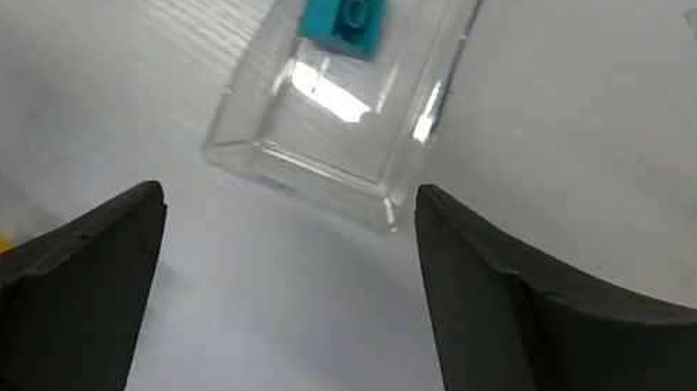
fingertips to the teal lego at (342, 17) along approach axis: 10.8cm
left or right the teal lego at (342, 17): Right
